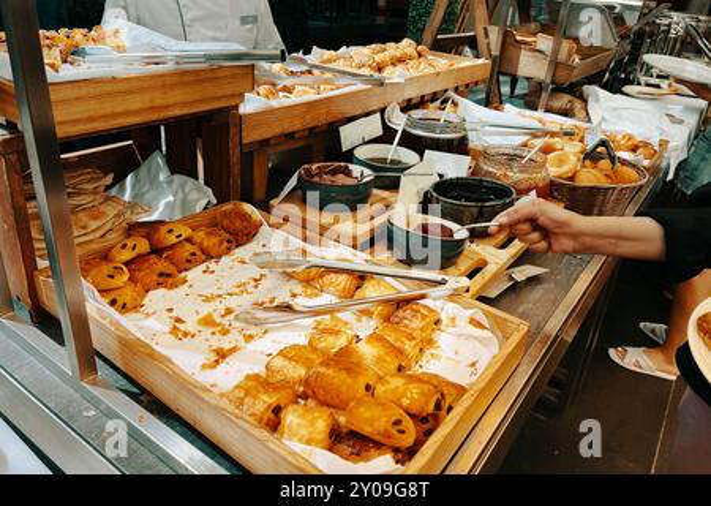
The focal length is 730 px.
Input: What's the actual width across the glazed pastry at column 340, row 383 in m? Number only.
Output: 0.055
Input: I'd like to know which is nearer the camera: the serving tongs at column 345, row 305 or the wooden tray at column 253, row 437.
Output: wooden tray
Input: What would a ruler say the serving tongs at column 345, row 305 is, lengthwise in m? Number only.
Output: 0.298
Input: Please tell me how long the black ceramic bowl at column 470, row 201 is. Answer in m. Number only.
Output: 0.144
Input: How far does the glazed pastry at column 340, row 383 sit from the black ceramic bowl at column 470, row 201 in m? Number only.
Output: 0.474
Input: Which of the glazed pastry at column 340, row 383 and the black ceramic bowl at column 470, row 201 is at the front, depth-wise?
Output: glazed pastry
